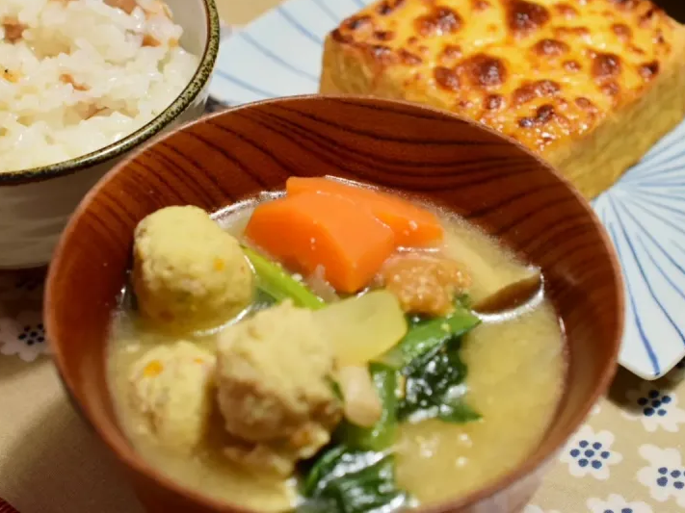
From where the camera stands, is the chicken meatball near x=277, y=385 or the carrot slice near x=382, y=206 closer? The chicken meatball is closer.
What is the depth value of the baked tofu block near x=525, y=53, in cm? Maybe 39.5 cm.
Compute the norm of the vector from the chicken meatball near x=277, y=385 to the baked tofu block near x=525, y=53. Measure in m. The distance is about 0.173 m.
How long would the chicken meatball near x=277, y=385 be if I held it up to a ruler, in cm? Somewhere around 3.1 cm.
